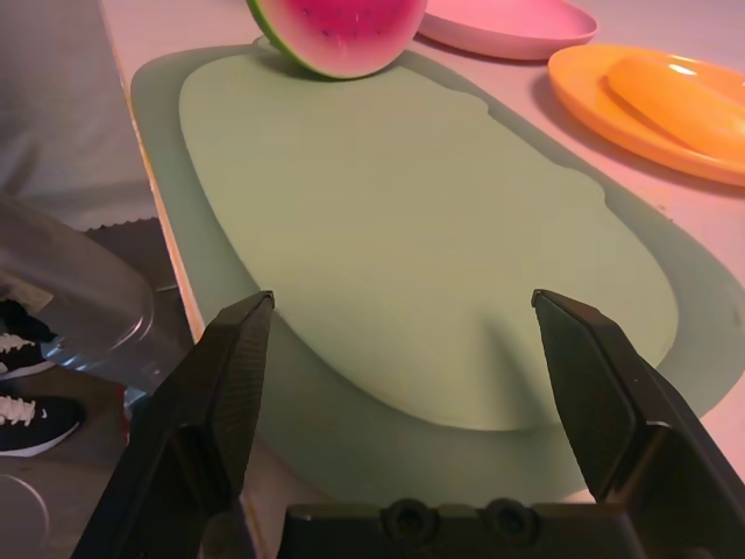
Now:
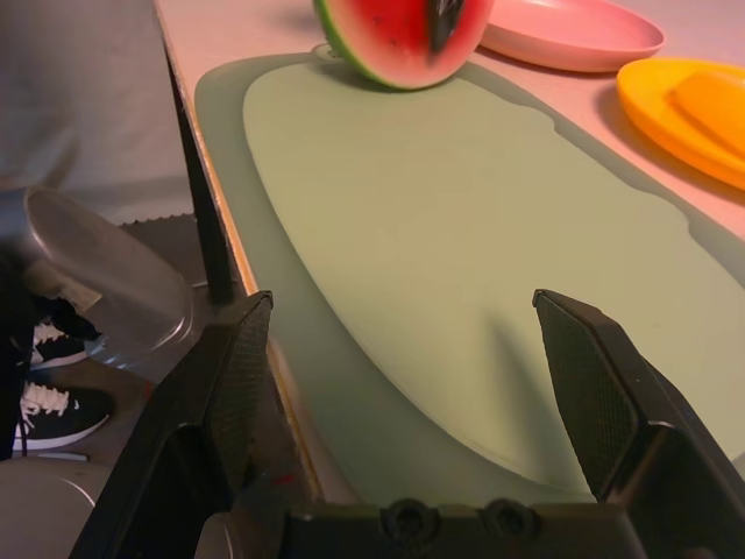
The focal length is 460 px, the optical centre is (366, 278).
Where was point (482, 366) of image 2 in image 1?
[399, 331]
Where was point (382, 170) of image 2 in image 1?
[314, 155]
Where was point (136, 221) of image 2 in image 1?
[102, 226]
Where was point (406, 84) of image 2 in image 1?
[345, 73]
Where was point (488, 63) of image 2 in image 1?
[426, 51]
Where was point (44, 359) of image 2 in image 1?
[9, 369]
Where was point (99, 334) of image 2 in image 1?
[54, 336]
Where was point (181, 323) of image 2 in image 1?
[139, 322]
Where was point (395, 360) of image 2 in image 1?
[315, 329]
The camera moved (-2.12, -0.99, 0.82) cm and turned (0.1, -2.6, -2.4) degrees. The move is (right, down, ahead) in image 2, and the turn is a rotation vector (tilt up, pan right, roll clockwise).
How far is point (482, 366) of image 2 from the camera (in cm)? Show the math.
Match in image 1: (399, 331)
Lens distortion: small
Corrected for the turn = (399, 331) rotated by (-0.1, 2.6, 2.4) degrees = (418, 334)
Shift in x = 418 − 482 = -64 px
Pixels from centre = 418 − 366 = 52 px
Depth = (focal length × move right − pixels from centre × move ahead) / shift = (460 × (-2.12) − 52 × 0.82) / (-64) = (-975.2 − 42.64) / (-64) = -1017.84 / (-64) = 15.9 cm
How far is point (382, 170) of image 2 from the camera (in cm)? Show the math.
Match in image 1: (314, 155)
Lens distortion: small
Corrected for the turn = (314, 155) rotated by (-0.1, 2.6, 2.4) degrees = (340, 155)
Shift in x = 340 − 382 = -42 px
Pixels from centre = 340 − 366 = -26 px
Depth = (focal length × move right − pixels from centre × move ahead) / shift = (460 × (-2.12) − (-26) × 0.82) / (-42) = (-975.2 − (-21.32)) / (-42) = -953.88 / (-42) = 22.7 cm
